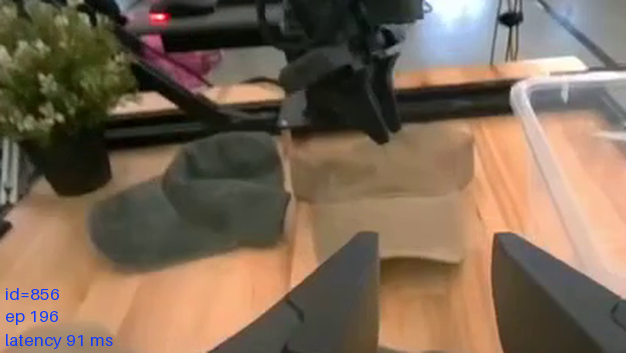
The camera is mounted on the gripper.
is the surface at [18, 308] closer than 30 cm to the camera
no
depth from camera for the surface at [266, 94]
Looks like 81.6 cm.
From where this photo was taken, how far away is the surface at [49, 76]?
Around 53.6 cm.
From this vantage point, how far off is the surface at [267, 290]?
Approximately 47.3 cm.
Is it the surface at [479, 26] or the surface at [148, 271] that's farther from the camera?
The surface at [479, 26], by depth.
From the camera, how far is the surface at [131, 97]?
60.1 cm, roughly.
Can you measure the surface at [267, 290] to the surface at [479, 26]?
Somewhere around 330.2 cm.
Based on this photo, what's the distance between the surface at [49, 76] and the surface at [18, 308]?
About 21.3 cm apart.
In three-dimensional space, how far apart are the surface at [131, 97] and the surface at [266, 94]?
My estimate is 25.1 cm.
